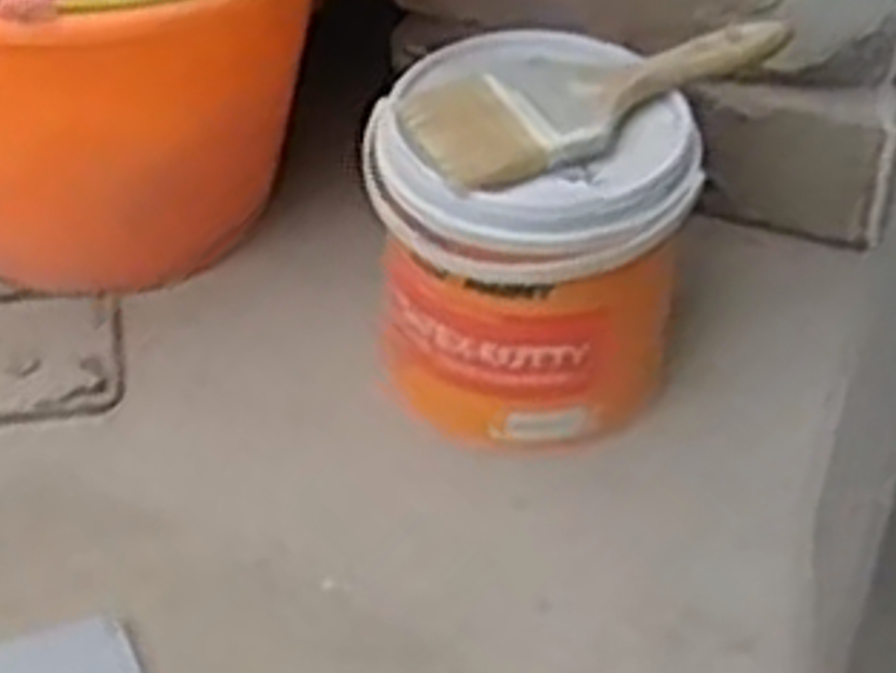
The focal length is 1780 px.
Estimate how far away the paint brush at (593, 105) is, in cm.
88.2
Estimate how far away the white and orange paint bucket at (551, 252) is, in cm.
92.4
